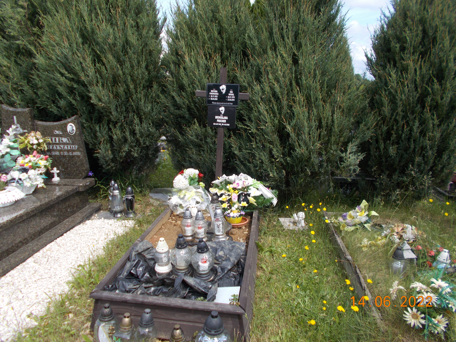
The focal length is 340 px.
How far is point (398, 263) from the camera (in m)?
2.305
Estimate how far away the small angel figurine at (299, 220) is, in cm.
343.0
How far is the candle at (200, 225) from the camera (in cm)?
281.1
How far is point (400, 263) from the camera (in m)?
2.305
